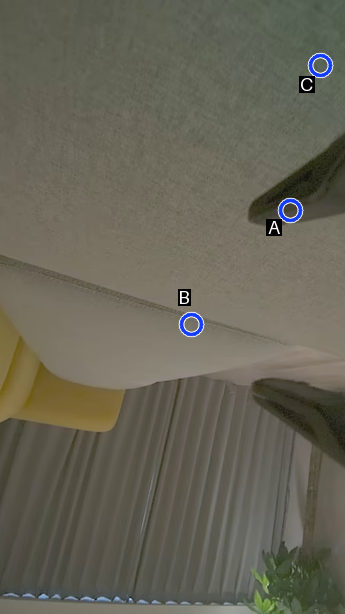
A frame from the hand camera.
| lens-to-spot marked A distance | 8.8 centimeters |
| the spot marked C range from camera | 11.4 centimeters |
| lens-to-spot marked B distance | 61.2 centimeters |
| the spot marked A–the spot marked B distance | 52.6 centimeters |
